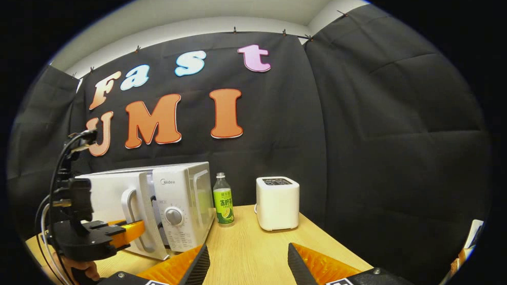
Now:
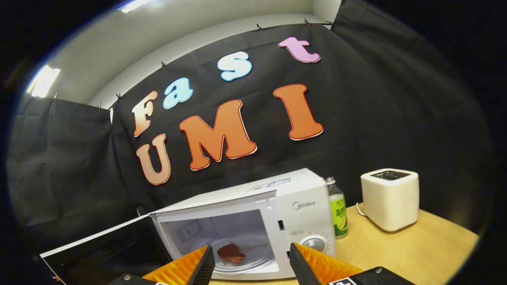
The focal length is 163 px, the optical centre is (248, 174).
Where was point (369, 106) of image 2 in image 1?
[295, 120]
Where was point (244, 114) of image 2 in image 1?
[179, 107]
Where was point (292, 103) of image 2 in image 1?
[222, 105]
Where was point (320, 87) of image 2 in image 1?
[255, 95]
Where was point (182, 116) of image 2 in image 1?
[131, 99]
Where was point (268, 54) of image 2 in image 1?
[224, 58]
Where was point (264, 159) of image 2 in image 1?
[185, 149]
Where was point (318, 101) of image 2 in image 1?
[247, 108]
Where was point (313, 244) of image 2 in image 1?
[172, 215]
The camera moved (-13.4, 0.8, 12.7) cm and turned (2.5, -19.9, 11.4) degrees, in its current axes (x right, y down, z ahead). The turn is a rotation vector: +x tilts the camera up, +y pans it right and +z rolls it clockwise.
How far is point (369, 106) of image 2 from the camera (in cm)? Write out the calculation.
In image 1: (295, 120)
Lens distortion: too large to triangulate
Estimated depth ~ 54.1 cm
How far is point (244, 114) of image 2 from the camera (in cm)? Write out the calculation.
In image 1: (179, 107)
Lens distortion: too large to triangulate
Estimated depth ~ 68.1 cm
